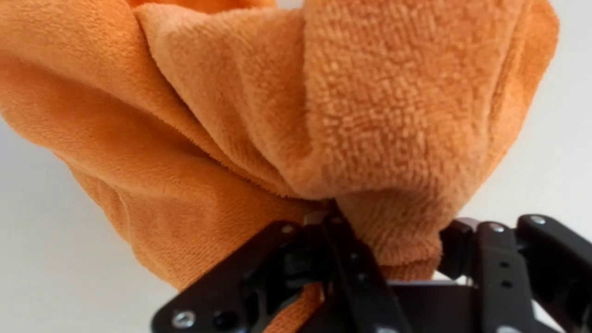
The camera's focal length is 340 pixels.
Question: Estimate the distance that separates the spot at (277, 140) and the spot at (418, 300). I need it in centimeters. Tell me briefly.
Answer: Roughly 6.1 centimetres in a straight line.

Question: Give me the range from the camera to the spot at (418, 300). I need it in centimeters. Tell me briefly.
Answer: 8.9 centimetres or so.

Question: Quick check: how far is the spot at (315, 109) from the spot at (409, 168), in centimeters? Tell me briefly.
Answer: Looks like 3.1 centimetres.

